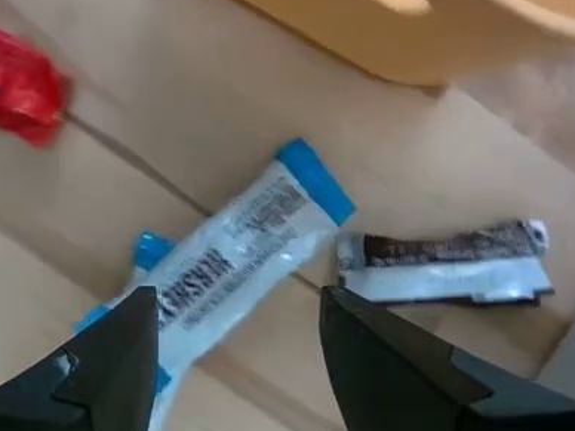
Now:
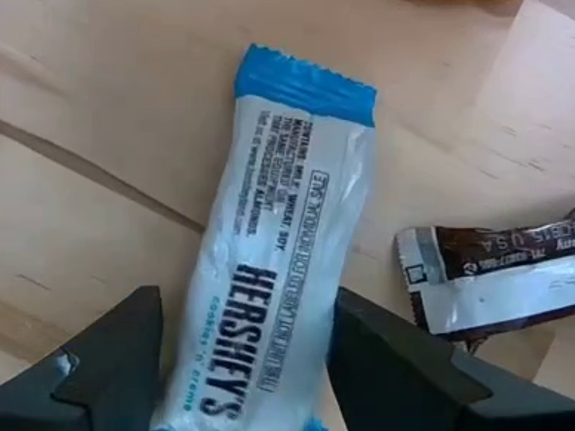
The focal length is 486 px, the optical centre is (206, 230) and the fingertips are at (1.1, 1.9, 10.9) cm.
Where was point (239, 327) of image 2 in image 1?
[193, 282]
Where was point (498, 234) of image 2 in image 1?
[401, 243]
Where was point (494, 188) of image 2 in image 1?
[408, 211]
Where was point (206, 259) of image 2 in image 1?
[198, 234]
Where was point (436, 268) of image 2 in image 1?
[359, 261]
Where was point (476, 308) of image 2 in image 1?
[379, 289]
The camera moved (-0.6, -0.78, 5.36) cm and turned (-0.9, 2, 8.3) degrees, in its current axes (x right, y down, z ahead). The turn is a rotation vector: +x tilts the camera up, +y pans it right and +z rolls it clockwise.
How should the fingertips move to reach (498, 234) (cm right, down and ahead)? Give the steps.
Same point in image 1: (401, 243)
Lens distortion: small
Corrected for the turn = (401, 243) rotated by (0.9, -2, -8.3) degrees = (381, 209)
Parallax in x = 381 - 498 = -117 px
Pixels from centre = 381 - 206 = 175 px
Depth = (focal length · move right - pixels from centre · move ahead) / parallax = (486 · (-0.6) - 175 · 5.36) / (-117) = (-291.6 - 938) / (-117) = -1229.6 / (-117) = 10.5 cm
Right of the camera = (x - centre x) · depth / focal length = (498 - 206) · 10.5 / 486 = 6.3 cm
Down from the camera = (y - centre y) · depth / focal length = (234 - 230) · 10.5 / 486 = 0.1 cm
Offset = (right, down, depth) - fingertips = (6.3, 0.1, 10.5) - (1.1, 1.9, 10.9) = (5.2, -1.8, -0.4) cm
Would the fingertips close on that exact spot? no
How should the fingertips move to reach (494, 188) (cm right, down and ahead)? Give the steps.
Same point in image 1: (408, 211)
Lens distortion: small
Corrected for the turn = (408, 211) rotated by (0.9, -2, -8.3) degrees = (383, 176)
Parallax in x = 383 - 494 = -111 px
Pixels from centre = 383 - 206 = 177 px
Depth = (focal length · move right - pixels from centre · move ahead) / parallax = (486 · (-0.6) - 177 · 5.36) / (-111) = (-291.6 - 948.72) / (-111) = -1240.32 / (-111) = 11.2 cm
Right of the camera = (x - centre x) · depth / focal length = (494 - 206) · 11.2 / 486 = 6.6 cm
Down from the camera = (y - centre y) · depth / focal length = (188 - 230) · 11.2 / 486 = -1.0 cm
Offset = (right, down, depth) - fingertips = (6.6, -1.0, 11.2) - (1.1, 1.9, 10.9) = (5.5, -2.9, 0.3) cm
Would the fingertips close on that exact spot? no
